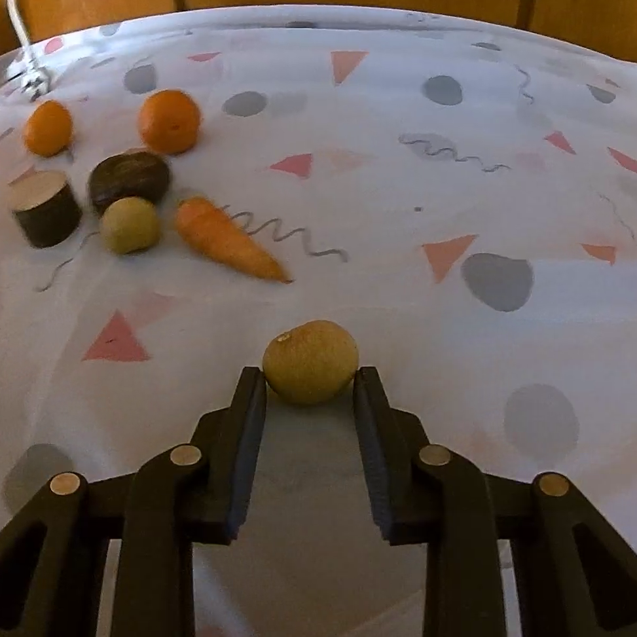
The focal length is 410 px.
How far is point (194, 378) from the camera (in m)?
0.129
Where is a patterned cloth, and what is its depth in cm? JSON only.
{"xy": [544, 232], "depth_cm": 16.9}
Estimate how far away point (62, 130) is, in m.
0.223
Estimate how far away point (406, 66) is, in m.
0.252
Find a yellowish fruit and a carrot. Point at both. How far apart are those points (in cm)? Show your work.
Yellowish fruit: at (315, 359), depth ~ 11.2 cm
Carrot: at (209, 232), depth ~ 15.8 cm
Difference across the image ~ 5.8 cm
Depth difference = 15.8 - 11.2 = 4.6 cm
Total distance = sqrt(difference across the image**2 + depth difference**2) = sqrt(5.8**2 + 4.6**2) = 7.4 cm
